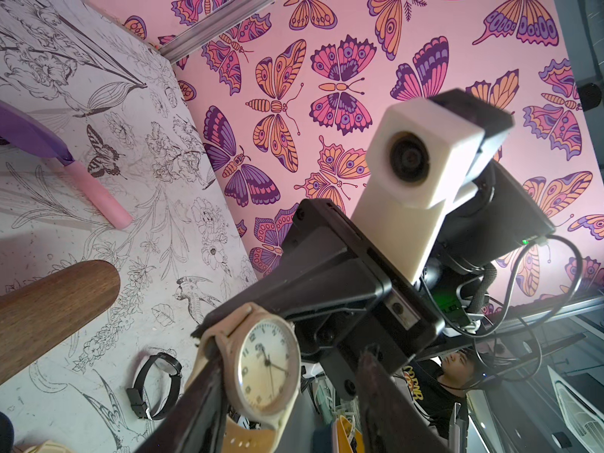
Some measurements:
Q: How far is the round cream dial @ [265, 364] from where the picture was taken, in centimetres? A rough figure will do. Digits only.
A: 9
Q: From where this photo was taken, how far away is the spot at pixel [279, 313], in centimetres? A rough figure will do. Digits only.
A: 11
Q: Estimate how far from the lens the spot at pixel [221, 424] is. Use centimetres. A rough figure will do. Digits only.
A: 6
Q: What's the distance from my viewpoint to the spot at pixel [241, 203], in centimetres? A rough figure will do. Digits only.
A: 80
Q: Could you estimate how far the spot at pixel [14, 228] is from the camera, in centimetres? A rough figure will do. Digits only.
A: 26
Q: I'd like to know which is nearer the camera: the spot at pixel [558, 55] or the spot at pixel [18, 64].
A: spot at pixel [18, 64]
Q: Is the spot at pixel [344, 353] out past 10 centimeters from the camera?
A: Yes
